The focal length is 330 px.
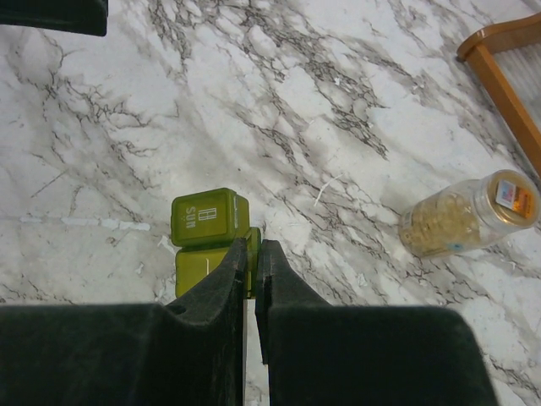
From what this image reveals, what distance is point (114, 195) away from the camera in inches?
10.03

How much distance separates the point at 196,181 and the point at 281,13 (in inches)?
8.07

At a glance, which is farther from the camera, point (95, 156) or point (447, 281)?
point (447, 281)

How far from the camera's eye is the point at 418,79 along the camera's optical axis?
1.142 feet

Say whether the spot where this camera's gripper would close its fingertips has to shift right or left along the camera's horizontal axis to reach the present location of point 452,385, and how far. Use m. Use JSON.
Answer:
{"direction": "right", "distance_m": 0.023}

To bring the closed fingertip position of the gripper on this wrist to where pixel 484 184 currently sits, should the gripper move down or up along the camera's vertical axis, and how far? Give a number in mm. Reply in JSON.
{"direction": "up", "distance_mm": 31}

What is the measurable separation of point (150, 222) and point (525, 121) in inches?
14.10

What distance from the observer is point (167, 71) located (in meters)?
0.296

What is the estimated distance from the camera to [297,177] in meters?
0.288

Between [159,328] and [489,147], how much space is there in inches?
15.40

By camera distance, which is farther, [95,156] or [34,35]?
[34,35]

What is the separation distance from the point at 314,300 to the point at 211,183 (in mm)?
204

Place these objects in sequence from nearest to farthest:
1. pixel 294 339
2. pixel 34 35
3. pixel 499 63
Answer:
pixel 294 339, pixel 34 35, pixel 499 63

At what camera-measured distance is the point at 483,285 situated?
29.0 cm

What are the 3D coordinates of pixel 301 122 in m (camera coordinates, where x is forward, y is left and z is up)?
(0.305, -0.027, 0.075)

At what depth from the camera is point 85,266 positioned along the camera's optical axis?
236 mm

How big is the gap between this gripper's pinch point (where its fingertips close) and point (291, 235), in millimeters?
124

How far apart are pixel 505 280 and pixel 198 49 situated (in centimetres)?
35.1

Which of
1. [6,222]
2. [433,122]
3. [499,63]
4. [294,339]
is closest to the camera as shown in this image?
[294,339]

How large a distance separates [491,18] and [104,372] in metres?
0.526

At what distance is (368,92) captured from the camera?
13.00 inches

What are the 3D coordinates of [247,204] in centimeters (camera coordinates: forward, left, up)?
(19.5, 1.4, 0.0)

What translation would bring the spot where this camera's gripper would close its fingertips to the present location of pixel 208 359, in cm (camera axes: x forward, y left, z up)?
(-9.7, 0.3, -0.6)

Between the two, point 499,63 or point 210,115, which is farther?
point 499,63

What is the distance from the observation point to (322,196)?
28.7 cm

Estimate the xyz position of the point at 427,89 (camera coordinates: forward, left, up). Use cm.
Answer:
(34.7, -16.3, 12.1)

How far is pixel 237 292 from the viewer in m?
0.090
